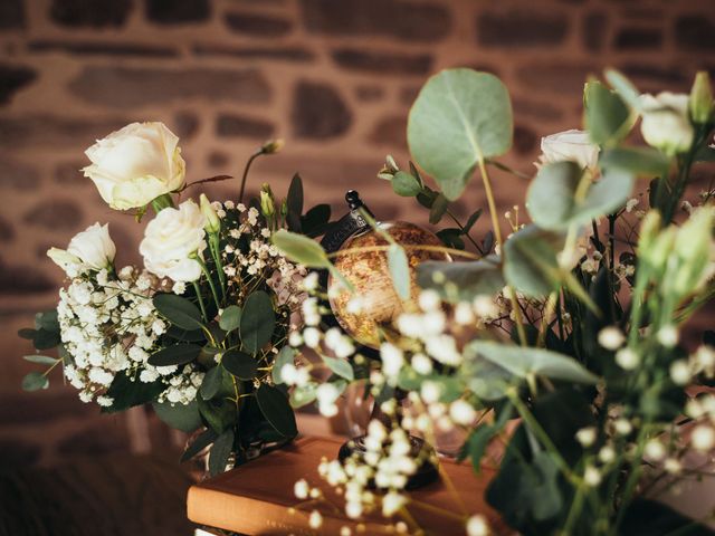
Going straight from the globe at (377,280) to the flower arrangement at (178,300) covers 0.151 metres.
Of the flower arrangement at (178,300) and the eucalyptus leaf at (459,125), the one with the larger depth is the flower arrangement.
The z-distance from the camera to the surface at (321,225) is 0.941 metres.
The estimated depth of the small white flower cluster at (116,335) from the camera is 0.890 metres.
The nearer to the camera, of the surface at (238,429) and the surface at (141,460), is the surface at (238,429).
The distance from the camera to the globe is 0.825 metres.
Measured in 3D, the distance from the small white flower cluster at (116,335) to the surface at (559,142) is 0.377 metres.
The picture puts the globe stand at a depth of 0.859 metres.
